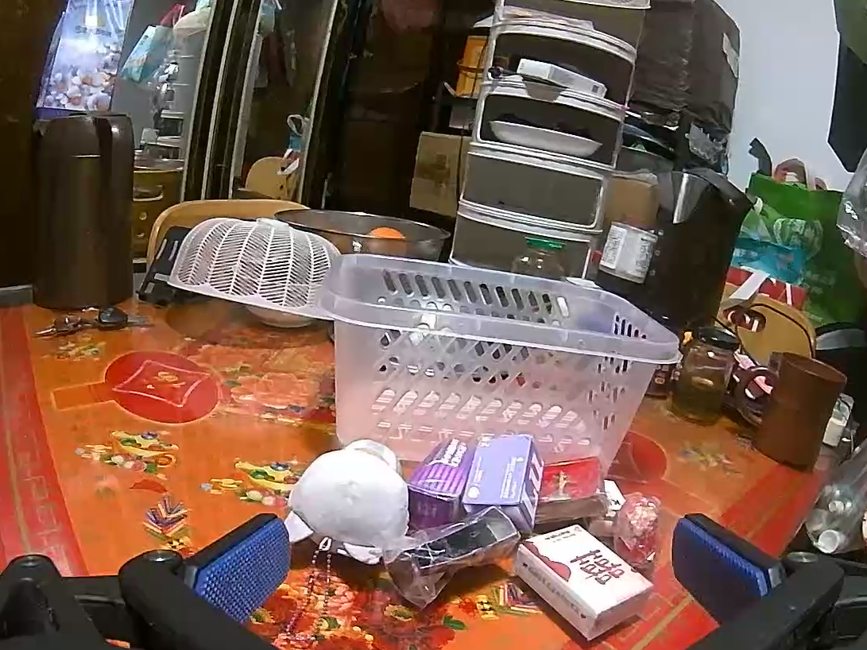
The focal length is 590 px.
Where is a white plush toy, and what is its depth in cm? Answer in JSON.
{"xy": [350, 495], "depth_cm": 32.9}
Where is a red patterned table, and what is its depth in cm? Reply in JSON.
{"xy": [164, 425], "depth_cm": 44.6}
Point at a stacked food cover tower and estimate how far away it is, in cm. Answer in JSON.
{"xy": [552, 114], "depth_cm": 81.2}
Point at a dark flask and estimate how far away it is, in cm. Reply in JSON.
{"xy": [83, 209], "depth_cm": 60.9}
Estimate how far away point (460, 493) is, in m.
0.373
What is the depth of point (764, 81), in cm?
129.1
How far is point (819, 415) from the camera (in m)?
0.582
